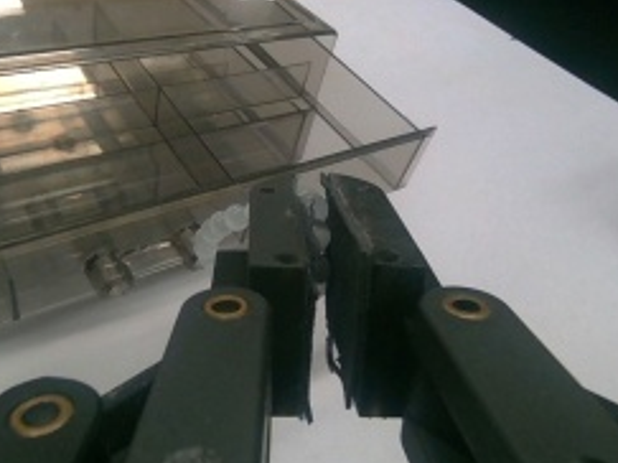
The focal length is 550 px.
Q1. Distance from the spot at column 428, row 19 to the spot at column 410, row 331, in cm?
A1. 55.3

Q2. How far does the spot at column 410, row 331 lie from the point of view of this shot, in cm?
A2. 8.0

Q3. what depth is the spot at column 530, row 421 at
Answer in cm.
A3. 5.7

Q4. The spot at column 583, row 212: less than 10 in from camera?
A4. No.

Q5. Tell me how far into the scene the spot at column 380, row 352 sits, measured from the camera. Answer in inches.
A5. 3.3

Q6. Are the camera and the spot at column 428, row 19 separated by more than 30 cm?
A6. Yes.

